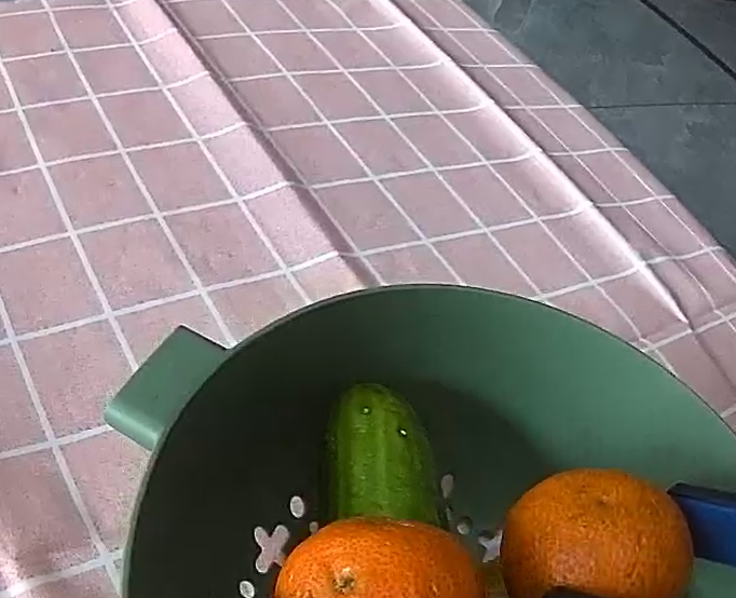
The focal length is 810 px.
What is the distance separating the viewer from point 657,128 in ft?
5.103

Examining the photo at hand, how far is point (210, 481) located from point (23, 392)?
0.351ft

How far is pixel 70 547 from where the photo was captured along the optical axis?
226 millimetres

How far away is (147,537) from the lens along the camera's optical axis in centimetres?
16.0

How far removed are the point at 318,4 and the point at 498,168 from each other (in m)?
0.181

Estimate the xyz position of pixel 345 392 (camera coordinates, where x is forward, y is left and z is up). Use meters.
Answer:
(0.231, 0.006, -0.027)

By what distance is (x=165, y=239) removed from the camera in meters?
0.330

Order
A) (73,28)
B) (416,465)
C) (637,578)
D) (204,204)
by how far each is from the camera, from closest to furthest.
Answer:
(637,578) → (416,465) → (204,204) → (73,28)

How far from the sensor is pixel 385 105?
455 millimetres

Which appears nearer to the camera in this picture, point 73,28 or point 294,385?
point 294,385

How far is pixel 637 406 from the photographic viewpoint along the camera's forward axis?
249 mm

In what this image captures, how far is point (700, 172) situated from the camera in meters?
1.507

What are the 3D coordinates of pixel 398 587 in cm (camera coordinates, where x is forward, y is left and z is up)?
(13.9, -0.5, -5.2)

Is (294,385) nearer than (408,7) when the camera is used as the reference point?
Yes

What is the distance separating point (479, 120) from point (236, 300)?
22.7cm

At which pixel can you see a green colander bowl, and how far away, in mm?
(493, 334), 245 mm

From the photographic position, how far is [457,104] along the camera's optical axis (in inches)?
18.99

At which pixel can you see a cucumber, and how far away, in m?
(380, 447), 0.212 m

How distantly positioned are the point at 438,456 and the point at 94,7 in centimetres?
34.7
